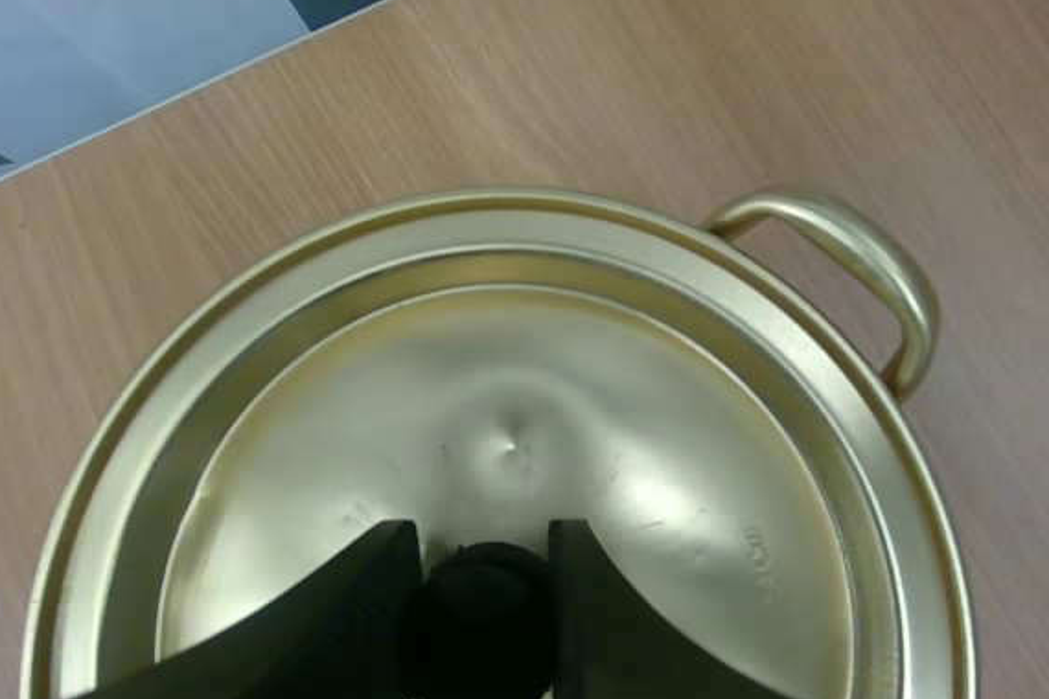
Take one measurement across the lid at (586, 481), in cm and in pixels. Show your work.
Real size ~ 15.6 cm
Endpoints: (102, 428), (947, 522)
Apparent size = sqrt((947 - 102)**2 + (522 - 428)**2) = 850 px
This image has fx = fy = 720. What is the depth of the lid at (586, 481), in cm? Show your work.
Depth = focal length * real size / apparent size = 720 * 15.6 / 850 = 13.2 cm
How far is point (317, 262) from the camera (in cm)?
13.9
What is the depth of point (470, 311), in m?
0.145
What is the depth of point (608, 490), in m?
0.142
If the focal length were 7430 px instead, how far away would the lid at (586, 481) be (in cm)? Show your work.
Depth = focal length * real size / apparent size = 7430 * 15.6 / 850 = 136.4 cm
